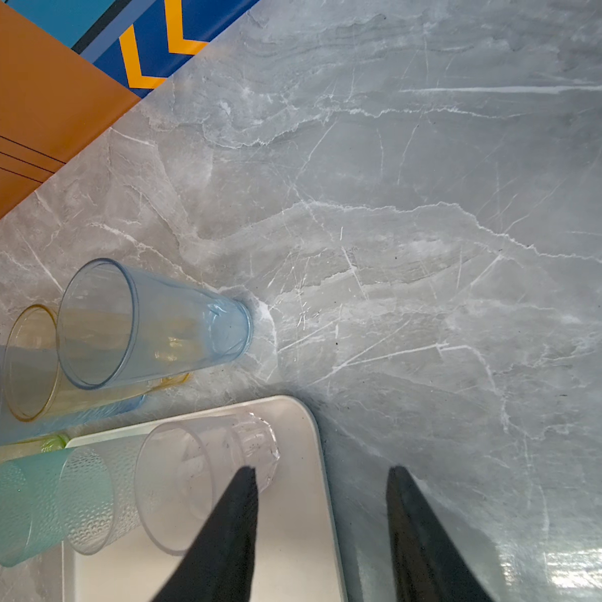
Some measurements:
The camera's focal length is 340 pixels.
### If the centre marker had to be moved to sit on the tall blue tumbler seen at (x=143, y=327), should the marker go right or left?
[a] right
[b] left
b

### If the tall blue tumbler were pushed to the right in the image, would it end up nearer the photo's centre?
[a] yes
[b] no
a

